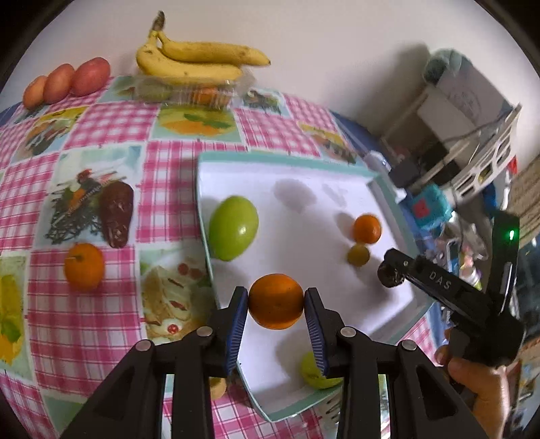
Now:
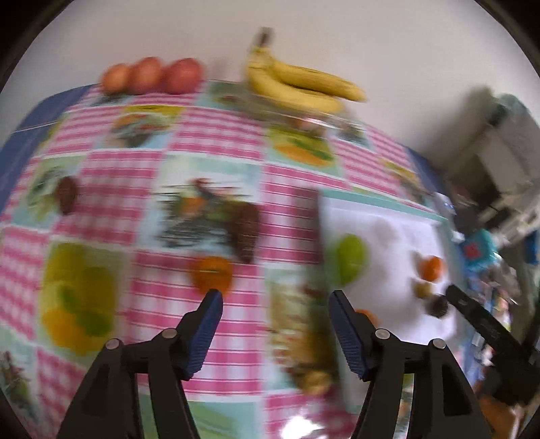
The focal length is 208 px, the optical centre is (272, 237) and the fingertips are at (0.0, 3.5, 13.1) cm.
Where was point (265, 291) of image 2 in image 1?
[138, 276]
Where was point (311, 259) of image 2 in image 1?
[192, 234]
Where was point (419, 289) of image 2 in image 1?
[351, 254]
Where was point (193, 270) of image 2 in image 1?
[65, 262]
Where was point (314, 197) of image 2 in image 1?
[196, 165]
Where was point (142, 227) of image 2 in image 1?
[38, 228]
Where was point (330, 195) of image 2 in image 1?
[212, 159]
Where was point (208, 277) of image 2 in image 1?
[69, 266]
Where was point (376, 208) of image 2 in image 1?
[280, 168]
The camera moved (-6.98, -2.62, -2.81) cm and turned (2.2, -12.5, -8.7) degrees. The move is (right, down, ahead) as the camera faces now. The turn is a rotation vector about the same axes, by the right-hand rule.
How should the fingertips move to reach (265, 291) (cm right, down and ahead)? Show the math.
Same point in image 1: (138, 276)
Lens distortion: too large to triangulate
Depth ~ 18.4 cm
Right of the camera = (x - centre x) * depth / focal length = (265 - 272) * 18.4 / 208 = -0.6 cm
Down from the camera = (y - centre y) * depth / focal length = (291 - 237) * 18.4 / 208 = 4.8 cm
From the fingertips = (right, down, depth) - fingertips = (-0.6, 4.8, 18.4) - (0.0, 3.5, 13.1) = (-0.6, 1.3, 5.3) cm
Between the fingers? no
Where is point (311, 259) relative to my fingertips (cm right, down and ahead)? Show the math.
Same point in image 1: (192, 234)
Lens distortion: small
With the camera's turn undone = (192, 234) rotated by (-2.2, 12.5, 8.7) degrees = (241, 234)
Parallax in x = 241 - 311 = -70 px
Pixels from centre = 241 - 272 = -31 px
Depth = (focal length * move right - pixels from centre * move ahead) / parallax = (208 * (-6.98) - (-31) * (-2.81)) / (-70) = (-1451.84 - 87.11) / (-70) = -1538.95 / (-70) = 22.0 cm
Right of the camera = (x - centre x) * depth / focal length = (311 - 272) * 22.0 / 208 = 4.1 cm
Down from the camera = (y - centre y) * depth / focal length = (259 - 237) * 22.0 / 208 = 2.3 cm
From the fingertips = (right, down, depth) - fingertips = (4.1, 2.3, 22.0) - (0.0, 3.5, 13.1) = (4.1, -1.2, 8.9) cm
Between the fingers? no
